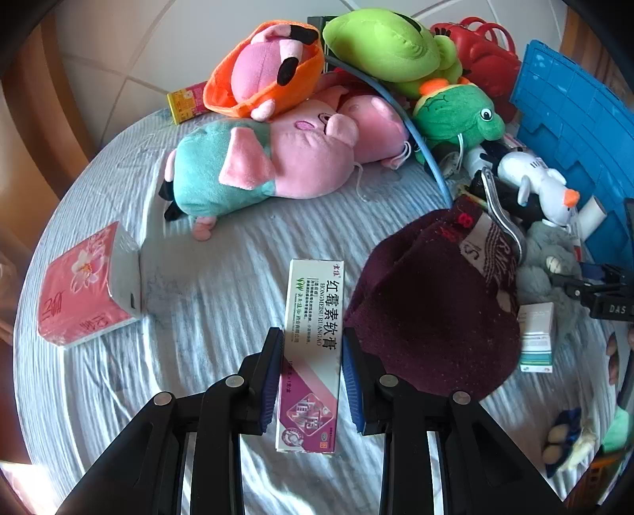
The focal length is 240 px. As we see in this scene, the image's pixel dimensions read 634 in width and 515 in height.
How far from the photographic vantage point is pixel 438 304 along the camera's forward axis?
0.145m

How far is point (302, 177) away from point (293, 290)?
11.4cm

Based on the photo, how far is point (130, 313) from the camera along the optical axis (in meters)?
0.157

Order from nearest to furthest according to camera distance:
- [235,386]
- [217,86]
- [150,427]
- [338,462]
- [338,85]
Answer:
1. [150,427]
2. [235,386]
3. [338,462]
4. [217,86]
5. [338,85]

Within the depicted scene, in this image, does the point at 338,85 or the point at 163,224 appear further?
the point at 338,85

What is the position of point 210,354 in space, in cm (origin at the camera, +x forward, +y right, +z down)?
(16.6, -7.7, 6.3)

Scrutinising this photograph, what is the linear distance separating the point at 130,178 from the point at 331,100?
0.307 metres

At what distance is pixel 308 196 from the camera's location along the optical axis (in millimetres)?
212

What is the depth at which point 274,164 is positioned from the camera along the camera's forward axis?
0.189 m

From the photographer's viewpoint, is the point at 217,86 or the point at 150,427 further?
the point at 217,86

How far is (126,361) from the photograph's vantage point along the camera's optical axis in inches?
6.10

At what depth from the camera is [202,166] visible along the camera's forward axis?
179 millimetres

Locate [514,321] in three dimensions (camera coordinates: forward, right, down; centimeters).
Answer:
(13.8, 15.6, 3.9)

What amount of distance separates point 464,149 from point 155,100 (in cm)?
63.7

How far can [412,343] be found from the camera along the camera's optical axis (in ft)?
0.466

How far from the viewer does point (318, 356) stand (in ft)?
0.360

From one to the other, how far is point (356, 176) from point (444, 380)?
0.228 metres

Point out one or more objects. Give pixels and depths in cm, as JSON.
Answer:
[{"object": "long ointment box", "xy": [311, 353], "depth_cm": 11.1}, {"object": "maroon knit hat", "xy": [432, 309], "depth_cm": 14.5}]
